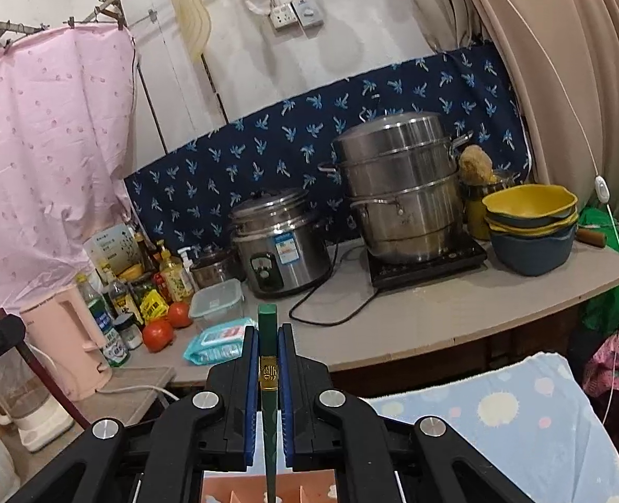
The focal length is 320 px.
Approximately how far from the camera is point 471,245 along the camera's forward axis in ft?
2.34

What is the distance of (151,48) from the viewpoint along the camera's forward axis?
102.7cm

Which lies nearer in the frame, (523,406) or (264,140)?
(523,406)

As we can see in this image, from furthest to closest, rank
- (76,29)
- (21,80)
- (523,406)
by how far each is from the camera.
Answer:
(76,29)
(21,80)
(523,406)

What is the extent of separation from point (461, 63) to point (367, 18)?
381 mm

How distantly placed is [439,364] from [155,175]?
1.12 meters

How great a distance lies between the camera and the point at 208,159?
41.78 inches

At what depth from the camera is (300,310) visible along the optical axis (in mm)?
779

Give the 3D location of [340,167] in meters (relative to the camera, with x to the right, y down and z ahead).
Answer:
(0.076, -0.201, 0.756)

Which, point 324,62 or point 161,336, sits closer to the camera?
point 161,336

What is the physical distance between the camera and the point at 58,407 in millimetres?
472

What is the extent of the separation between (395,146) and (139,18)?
48.04 inches

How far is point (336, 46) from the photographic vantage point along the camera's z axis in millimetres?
992

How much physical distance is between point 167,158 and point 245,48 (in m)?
0.51

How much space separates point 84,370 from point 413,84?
120.4cm

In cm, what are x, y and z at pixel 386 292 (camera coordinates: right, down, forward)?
(17.9, 9.4, 73.8)

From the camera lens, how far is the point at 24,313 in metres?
0.48

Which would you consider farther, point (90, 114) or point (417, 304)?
point (90, 114)

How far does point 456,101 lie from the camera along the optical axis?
88.8cm

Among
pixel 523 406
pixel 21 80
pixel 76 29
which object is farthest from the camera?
pixel 76 29

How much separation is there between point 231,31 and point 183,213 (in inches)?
29.07

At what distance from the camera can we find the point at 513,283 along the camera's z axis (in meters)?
0.58

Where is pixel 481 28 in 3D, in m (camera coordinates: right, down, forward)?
(0.612, -0.745, 0.790)
